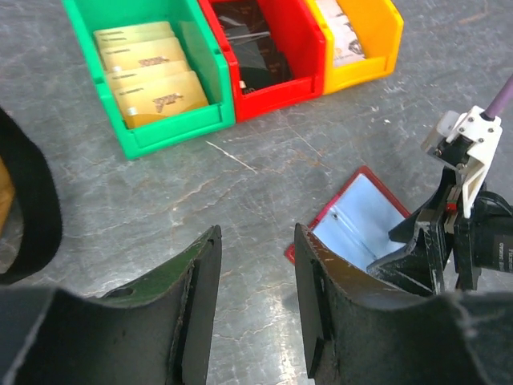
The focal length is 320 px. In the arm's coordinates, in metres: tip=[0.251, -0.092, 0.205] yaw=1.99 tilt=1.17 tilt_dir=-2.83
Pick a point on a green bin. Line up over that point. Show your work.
Green bin: pixel (90, 15)
Spot straight below the gripper: (213, 264)
Offset right in the picture ~ -0.147 m
Offset up in the picture ~ 0.257 m
Picture right, in the arm's axes = (cos(yaw), sin(yaw)) = (cos(1.99), sin(1.99)) = (-0.407, 0.913)
Picture up, in the arm's axes = (-sin(yaw), cos(yaw)) = (-0.913, -0.407)
Move = offset right * picture right + offset up * picture up = -0.147 * (-0.407, 0.913) + 0.257 * (-0.913, -0.407) = (-0.175, -0.239) m
Goal = tip + move = (0.251, -0.092) + (-0.175, -0.239) = (0.076, -0.331) m
Distance to move = sqrt((-0.175)**2 + (-0.239)**2) = 0.296 m
Lined up before moving (within 0.02 m)? 0.296 >= 0.02, so no
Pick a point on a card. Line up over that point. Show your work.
Card: pixel (145, 103)
Spot straight below the gripper: (213, 264)
Offset right in the picture ~ -0.083 m
Offset up in the picture ~ 0.166 m
Picture right, in the arm's axes = (cos(yaw), sin(yaw)) = (cos(1.99), sin(1.99)) = (-0.407, 0.913)
Picture up, in the arm's axes = (-sin(yaw), cos(yaw)) = (-0.913, -0.407)
Move = offset right * picture right + offset up * picture up = -0.083 * (-0.407, 0.913) + 0.166 * (-0.913, -0.407) = (-0.118, -0.143) m
Goal = tip + move = (0.251, -0.092) + (-0.118, -0.143) = (0.133, -0.235) m
Distance to move = sqrt((-0.118)**2 + (-0.143)**2) = 0.185 m
Lined up before moving (within 0.02 m)? 0.185 >= 0.02, so no
